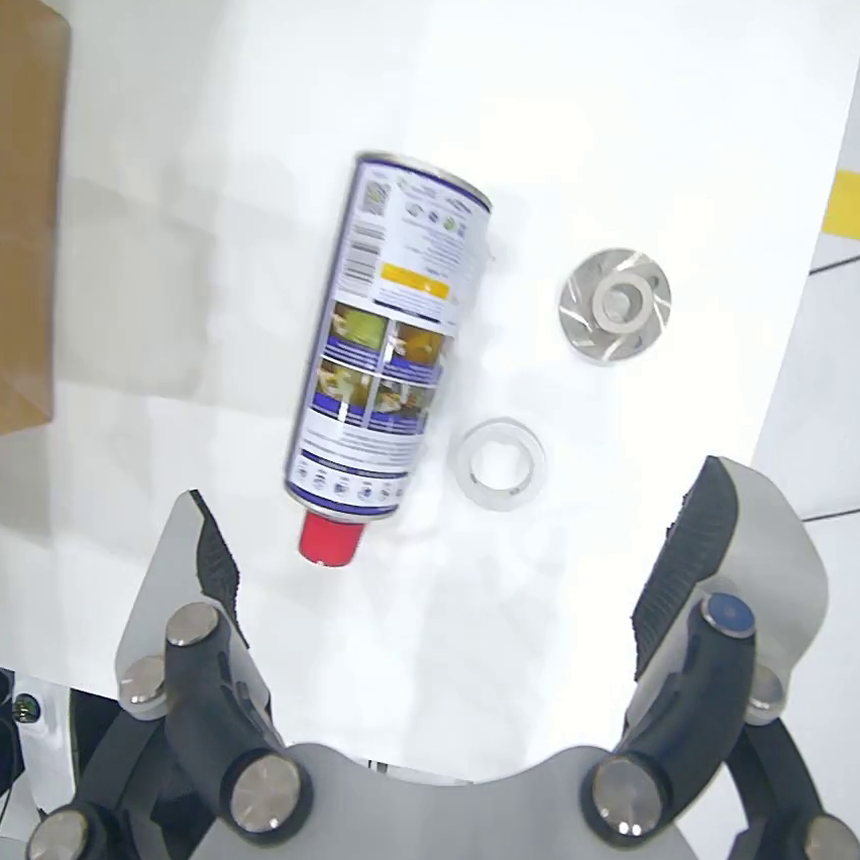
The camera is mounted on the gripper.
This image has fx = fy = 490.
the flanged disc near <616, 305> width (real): 6.0cm.
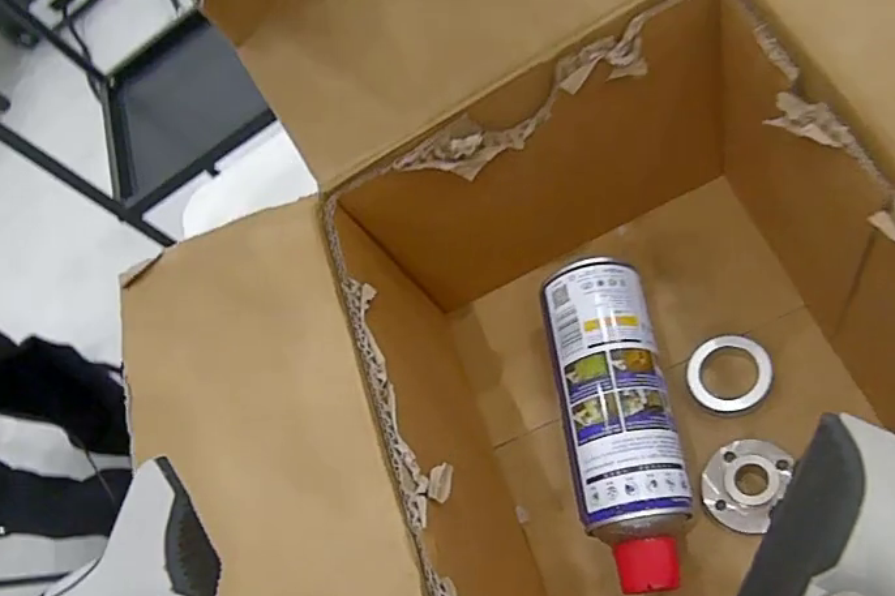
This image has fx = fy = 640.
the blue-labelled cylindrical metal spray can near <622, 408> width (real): 6.1cm.
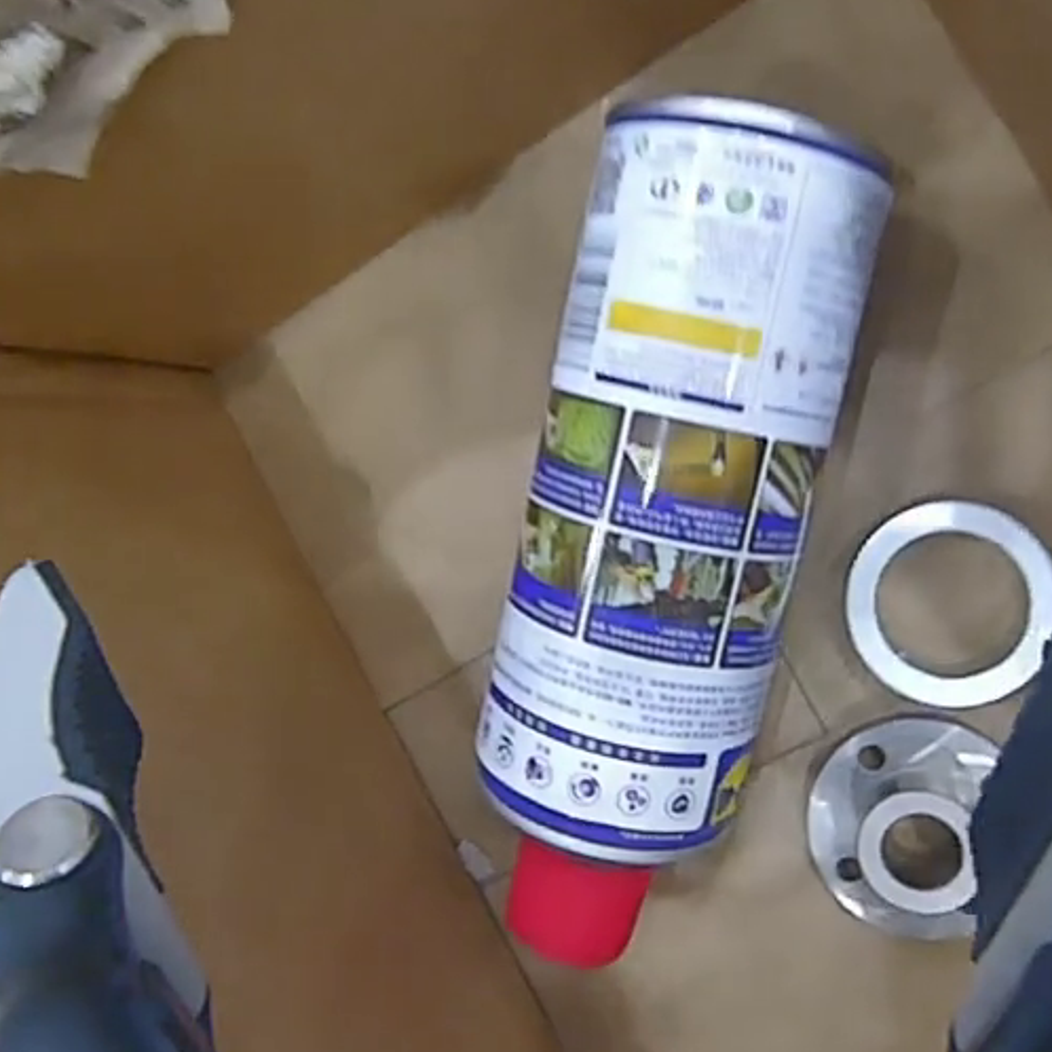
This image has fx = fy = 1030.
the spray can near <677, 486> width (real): 6.1cm.
